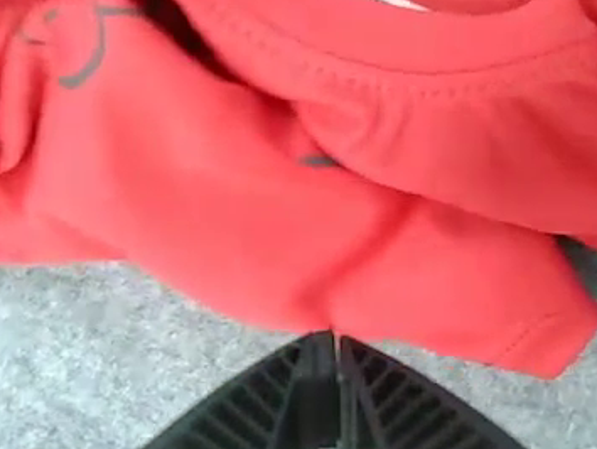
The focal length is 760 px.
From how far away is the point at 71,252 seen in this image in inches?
7.91

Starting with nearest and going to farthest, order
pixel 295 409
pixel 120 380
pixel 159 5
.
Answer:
pixel 295 409
pixel 159 5
pixel 120 380

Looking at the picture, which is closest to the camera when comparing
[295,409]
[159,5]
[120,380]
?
[295,409]

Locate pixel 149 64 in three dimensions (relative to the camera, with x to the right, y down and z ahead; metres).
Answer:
(-0.029, -0.032, 0.155)

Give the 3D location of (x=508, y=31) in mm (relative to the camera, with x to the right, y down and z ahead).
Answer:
(45, -41, 159)

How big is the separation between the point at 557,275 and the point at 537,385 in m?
0.045

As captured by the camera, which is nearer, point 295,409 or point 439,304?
point 295,409

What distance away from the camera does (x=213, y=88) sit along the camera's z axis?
0.159 meters

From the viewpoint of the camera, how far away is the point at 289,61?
158 mm

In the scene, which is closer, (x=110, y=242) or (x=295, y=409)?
(x=295, y=409)

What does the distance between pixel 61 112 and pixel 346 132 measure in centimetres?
5.9

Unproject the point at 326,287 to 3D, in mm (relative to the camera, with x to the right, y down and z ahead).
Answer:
(7, 15, 183)

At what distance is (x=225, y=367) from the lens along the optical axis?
0.230m

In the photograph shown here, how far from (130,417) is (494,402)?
0.362 feet

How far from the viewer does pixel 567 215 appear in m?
0.170

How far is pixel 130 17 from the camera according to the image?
15.4cm

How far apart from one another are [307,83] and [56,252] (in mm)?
88

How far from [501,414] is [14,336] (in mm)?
148

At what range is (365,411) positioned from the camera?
11.0 cm

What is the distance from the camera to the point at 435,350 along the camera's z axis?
198mm

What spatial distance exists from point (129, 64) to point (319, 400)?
7.8 cm

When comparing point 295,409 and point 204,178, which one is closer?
point 295,409

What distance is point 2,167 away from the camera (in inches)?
7.78
